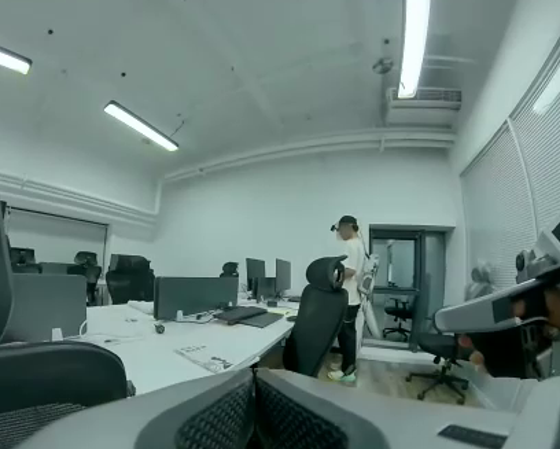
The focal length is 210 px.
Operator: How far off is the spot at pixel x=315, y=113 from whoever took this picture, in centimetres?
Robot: Approx. 305.4 centimetres.
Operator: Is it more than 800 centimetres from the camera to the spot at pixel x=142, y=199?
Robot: No.
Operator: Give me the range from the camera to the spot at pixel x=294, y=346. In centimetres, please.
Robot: Approx. 97.2 centimetres.
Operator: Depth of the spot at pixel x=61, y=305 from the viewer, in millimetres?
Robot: Approx. 461 millimetres.
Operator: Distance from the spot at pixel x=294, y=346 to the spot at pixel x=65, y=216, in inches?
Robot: Approx. 157.2 inches.
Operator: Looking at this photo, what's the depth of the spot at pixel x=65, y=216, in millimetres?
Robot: Approx. 2423 millimetres.
